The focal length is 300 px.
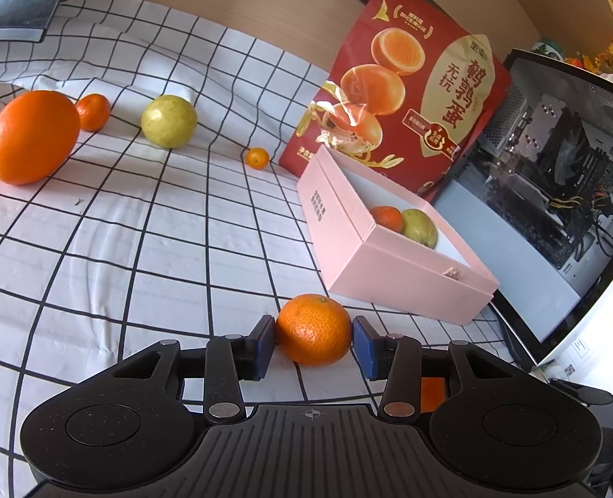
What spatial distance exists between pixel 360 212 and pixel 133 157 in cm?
22.5

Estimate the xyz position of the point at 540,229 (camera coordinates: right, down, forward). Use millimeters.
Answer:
(373, -31, 364)

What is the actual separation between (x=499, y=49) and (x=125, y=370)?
674mm

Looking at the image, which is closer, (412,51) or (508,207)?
(412,51)

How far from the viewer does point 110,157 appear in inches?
9.08

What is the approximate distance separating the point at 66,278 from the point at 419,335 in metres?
0.28

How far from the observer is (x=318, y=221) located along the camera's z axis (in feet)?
0.96

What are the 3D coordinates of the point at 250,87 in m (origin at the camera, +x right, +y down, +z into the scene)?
(-0.086, -0.245, 0.399)

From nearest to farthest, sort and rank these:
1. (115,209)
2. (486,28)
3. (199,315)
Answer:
(199,315) → (115,209) → (486,28)

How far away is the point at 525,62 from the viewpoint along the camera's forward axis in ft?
1.12

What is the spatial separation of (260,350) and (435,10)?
0.49 metres

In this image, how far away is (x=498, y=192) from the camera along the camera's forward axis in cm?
44.7

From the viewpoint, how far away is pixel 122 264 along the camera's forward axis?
15.3 centimetres

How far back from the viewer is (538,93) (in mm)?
332

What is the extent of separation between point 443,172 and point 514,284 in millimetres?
206

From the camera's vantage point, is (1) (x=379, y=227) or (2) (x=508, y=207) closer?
(1) (x=379, y=227)

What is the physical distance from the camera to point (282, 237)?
272 millimetres

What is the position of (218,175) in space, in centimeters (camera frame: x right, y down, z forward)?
(-9.6, -8.0, 30.9)

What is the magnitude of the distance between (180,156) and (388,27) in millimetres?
327

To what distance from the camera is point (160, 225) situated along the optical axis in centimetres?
19.8

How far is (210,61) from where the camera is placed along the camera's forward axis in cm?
35.7

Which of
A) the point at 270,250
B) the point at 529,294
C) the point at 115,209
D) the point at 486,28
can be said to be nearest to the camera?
the point at 115,209

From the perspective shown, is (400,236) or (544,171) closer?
(400,236)
